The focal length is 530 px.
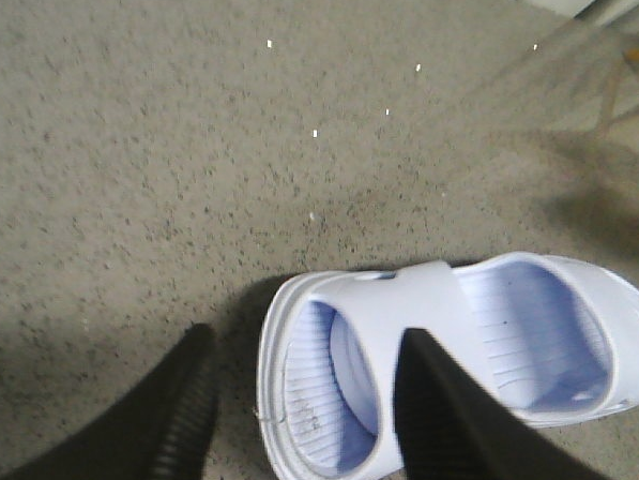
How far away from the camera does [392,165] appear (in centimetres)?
38.9

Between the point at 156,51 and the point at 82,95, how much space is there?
57 millimetres

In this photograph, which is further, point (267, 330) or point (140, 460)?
point (267, 330)

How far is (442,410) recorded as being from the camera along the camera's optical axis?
10.6cm

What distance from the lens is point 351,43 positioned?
415mm

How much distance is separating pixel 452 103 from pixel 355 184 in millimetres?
173

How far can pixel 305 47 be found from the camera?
0.38 m

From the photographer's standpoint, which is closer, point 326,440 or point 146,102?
point 326,440

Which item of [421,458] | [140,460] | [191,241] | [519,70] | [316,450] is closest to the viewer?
[140,460]

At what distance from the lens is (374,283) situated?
0.27 metres

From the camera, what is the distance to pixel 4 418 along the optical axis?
0.20 metres

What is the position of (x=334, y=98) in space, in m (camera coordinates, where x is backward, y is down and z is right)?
(-0.378, -0.103, 0.011)

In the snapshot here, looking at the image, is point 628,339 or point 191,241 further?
point 628,339

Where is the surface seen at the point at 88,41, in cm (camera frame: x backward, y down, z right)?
(-27.4, -10.5, -12.2)

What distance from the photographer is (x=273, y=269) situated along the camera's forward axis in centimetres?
29.2

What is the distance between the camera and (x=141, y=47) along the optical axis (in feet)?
0.96

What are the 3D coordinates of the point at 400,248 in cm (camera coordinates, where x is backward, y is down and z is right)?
(-36.1, 0.5, 5.5)

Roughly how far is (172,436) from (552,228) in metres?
0.47

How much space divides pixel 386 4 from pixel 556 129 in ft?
0.81

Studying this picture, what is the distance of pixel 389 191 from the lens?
0.38 meters

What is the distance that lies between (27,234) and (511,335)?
257 mm

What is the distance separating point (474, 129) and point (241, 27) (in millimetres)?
239

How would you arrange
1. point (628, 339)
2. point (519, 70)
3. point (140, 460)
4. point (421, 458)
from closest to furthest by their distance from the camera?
1. point (140, 460)
2. point (421, 458)
3. point (628, 339)
4. point (519, 70)
